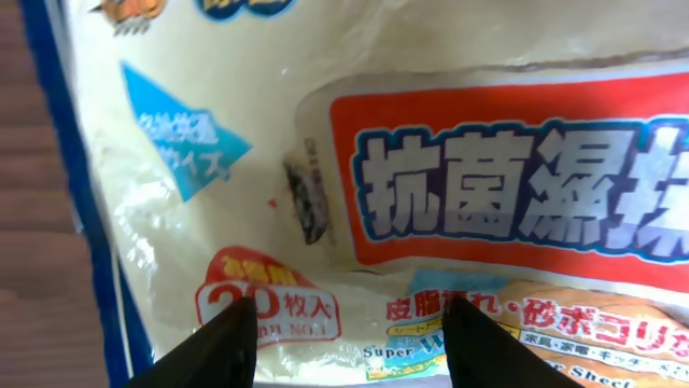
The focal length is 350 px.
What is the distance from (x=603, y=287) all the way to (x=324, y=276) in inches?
2.76

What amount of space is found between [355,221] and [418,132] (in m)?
0.028

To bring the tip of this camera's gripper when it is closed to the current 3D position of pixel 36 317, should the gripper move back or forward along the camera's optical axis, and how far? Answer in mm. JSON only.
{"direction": "forward", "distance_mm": 20}

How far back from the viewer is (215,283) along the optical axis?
101 millimetres

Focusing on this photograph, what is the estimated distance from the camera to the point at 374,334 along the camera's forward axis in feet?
0.311

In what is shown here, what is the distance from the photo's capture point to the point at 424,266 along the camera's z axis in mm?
92

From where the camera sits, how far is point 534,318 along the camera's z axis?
8.8cm

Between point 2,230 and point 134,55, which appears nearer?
point 134,55

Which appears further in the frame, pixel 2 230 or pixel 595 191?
pixel 2 230

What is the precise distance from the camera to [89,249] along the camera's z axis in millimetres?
112

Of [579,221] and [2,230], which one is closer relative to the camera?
[579,221]

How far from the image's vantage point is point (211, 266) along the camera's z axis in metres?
0.101

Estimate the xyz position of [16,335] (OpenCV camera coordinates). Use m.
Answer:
(-0.111, 0.047, 0.116)

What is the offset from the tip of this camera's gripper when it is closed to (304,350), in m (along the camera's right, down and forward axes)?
(-0.011, 0.011, 0.004)

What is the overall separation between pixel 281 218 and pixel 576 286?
0.077m

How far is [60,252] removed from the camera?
0.112 metres

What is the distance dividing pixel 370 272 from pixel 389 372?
29 millimetres

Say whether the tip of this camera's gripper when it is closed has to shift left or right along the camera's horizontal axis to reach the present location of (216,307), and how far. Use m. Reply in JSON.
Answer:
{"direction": "left", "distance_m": 0.038}

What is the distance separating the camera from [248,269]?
98 mm

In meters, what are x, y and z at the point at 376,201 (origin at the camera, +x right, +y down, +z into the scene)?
(0.007, 0.002, 0.089)

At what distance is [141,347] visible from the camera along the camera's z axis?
0.114m

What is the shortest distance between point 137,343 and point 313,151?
8.9 centimetres

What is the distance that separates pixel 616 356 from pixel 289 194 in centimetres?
9.1

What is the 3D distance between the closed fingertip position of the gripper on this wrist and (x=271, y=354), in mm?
25

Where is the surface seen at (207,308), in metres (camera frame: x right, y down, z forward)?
(-0.042, 0.034, 0.103)
